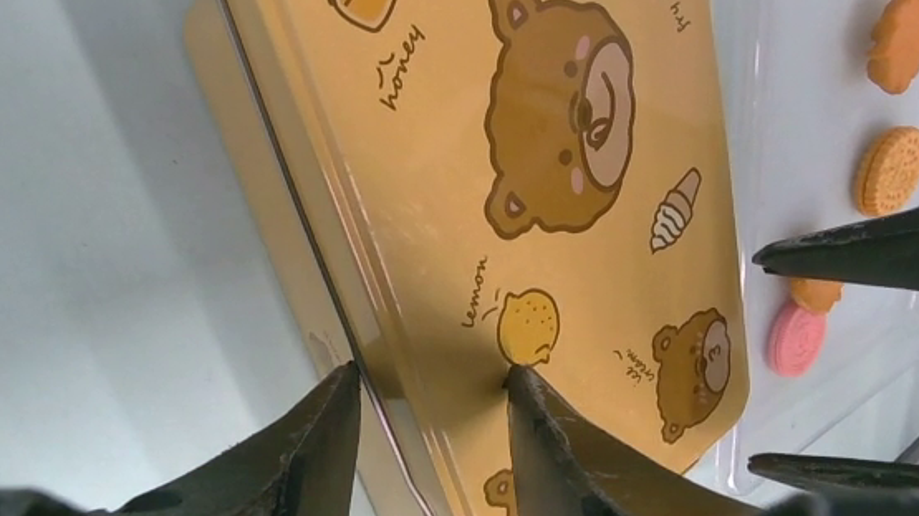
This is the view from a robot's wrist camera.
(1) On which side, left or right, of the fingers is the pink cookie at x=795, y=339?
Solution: My answer: right.
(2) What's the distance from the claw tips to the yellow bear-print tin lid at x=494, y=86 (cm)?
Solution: About 6.6 cm from the yellow bear-print tin lid at x=494, y=86.
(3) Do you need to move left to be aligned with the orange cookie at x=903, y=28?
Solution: No.
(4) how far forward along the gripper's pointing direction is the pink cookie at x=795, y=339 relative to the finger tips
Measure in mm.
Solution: Roughly 126 mm ahead of the tips.
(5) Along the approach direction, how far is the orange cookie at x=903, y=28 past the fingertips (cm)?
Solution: 20.6 cm more.
